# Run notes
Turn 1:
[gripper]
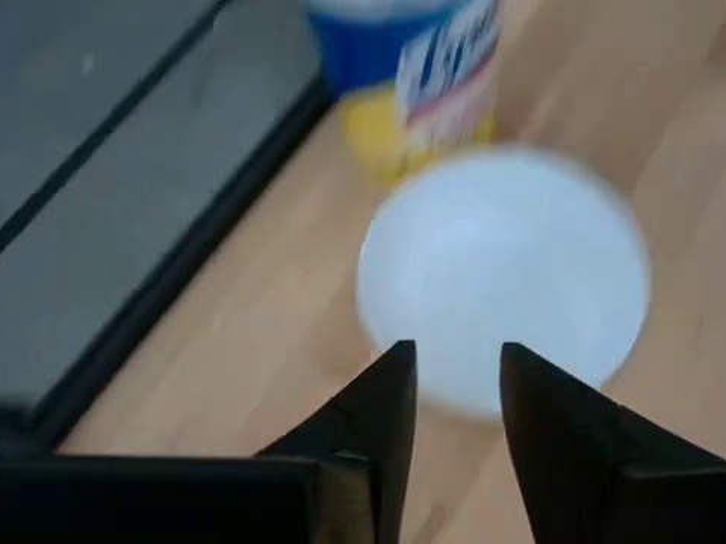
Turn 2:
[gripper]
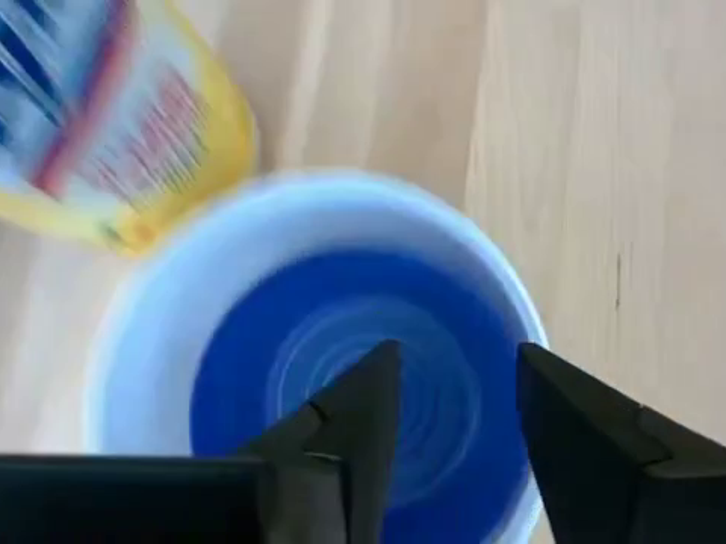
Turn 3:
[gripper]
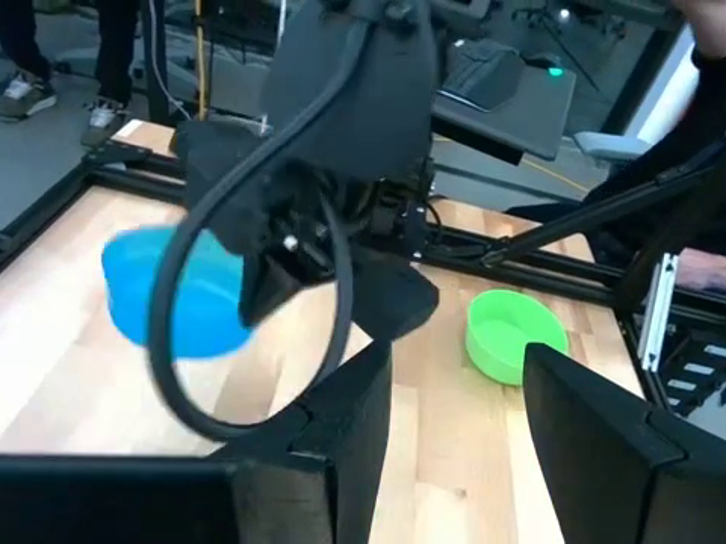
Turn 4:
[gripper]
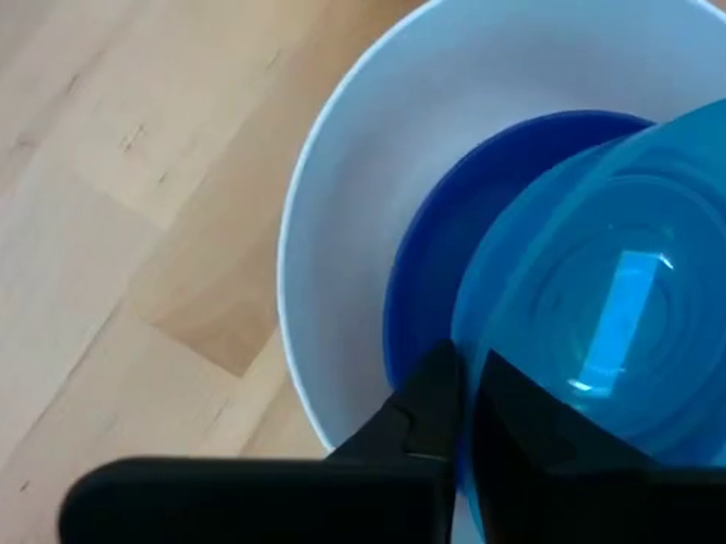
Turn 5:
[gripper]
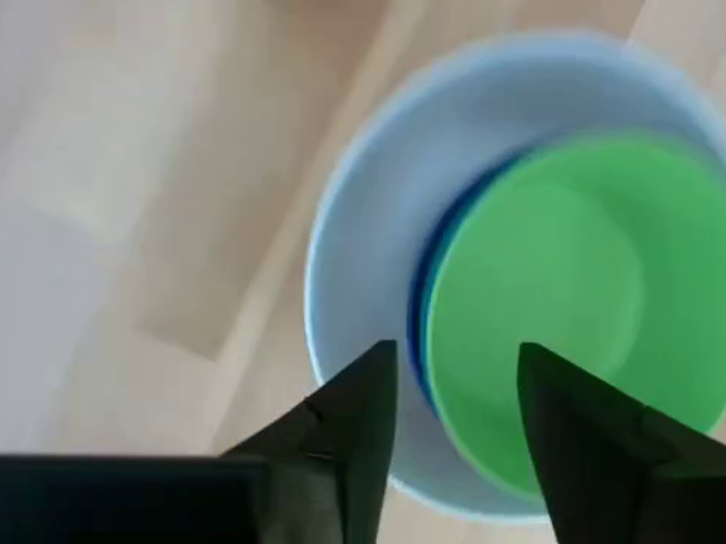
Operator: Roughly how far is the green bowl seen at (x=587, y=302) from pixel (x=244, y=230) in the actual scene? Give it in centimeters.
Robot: 13.4 centimeters
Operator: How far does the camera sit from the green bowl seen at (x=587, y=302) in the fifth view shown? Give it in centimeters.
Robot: 18.0 centimeters
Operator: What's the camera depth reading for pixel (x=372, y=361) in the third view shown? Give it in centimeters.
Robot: 9.2 centimeters
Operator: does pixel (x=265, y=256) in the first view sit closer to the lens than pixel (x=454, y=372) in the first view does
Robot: no
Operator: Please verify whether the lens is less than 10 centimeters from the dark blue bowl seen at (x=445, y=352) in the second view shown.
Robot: no
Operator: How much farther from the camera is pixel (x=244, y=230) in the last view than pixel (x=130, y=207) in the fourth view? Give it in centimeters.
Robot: 2.6 centimeters
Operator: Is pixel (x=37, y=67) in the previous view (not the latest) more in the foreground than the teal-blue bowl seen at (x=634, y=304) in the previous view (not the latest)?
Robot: no
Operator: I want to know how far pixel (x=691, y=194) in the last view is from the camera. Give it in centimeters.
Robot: 15.1 centimeters
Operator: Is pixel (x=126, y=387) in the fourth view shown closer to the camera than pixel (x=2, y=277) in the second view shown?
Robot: yes
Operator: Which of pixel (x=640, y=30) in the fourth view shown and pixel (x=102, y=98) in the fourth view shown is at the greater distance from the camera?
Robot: pixel (x=102, y=98) in the fourth view shown
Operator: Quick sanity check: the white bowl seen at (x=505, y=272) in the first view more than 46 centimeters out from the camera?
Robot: no
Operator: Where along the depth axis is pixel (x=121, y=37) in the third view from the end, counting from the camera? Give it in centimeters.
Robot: 197.5 centimeters
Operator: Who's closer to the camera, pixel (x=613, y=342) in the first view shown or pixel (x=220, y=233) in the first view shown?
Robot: pixel (x=613, y=342) in the first view shown
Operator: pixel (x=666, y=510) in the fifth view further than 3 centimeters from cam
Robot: yes
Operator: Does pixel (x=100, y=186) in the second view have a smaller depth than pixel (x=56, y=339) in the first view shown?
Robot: yes
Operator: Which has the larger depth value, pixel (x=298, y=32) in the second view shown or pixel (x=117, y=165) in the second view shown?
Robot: pixel (x=298, y=32) in the second view shown
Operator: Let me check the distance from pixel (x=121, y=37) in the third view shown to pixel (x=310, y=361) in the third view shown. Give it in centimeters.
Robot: 197.7 centimeters
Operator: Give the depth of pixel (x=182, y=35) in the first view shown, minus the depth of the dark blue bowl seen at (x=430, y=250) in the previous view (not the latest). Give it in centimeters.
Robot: 164.8 centimeters
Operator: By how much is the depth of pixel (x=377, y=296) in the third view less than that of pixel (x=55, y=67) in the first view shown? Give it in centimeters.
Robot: 156.9 centimeters
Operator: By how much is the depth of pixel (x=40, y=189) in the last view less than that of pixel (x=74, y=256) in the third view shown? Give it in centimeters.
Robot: 36.7 centimeters
